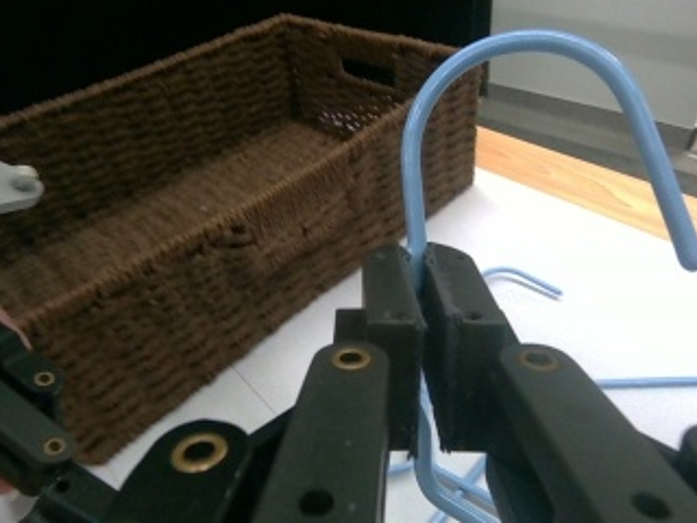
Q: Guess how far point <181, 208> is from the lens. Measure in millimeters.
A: 475 mm.
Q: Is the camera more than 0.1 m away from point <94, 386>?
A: Yep.
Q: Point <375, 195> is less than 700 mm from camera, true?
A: Yep.
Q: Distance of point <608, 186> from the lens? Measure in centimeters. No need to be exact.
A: 44 cm.
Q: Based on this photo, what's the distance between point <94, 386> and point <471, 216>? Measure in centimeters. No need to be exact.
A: 30 cm.
